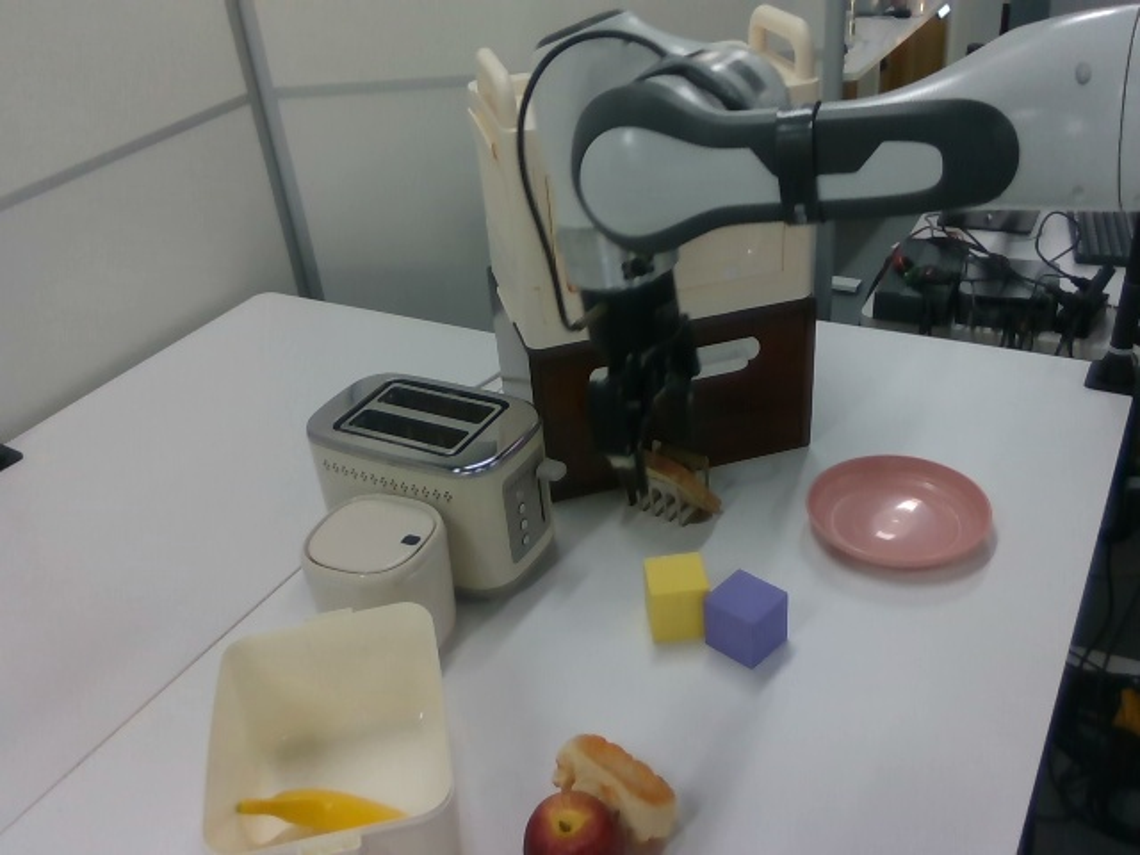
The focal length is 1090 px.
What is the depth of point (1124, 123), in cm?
56.3
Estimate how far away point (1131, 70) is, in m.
0.559
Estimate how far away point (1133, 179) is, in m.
0.578
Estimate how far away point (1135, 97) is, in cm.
55.8
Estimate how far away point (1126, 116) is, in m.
0.562
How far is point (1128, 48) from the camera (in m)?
0.563
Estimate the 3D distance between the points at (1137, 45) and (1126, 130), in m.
0.044
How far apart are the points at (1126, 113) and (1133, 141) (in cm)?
1.5
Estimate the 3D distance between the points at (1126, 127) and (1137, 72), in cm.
2.7
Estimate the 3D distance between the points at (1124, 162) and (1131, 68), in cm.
4.7
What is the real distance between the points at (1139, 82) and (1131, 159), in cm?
3.9
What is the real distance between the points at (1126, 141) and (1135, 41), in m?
0.051
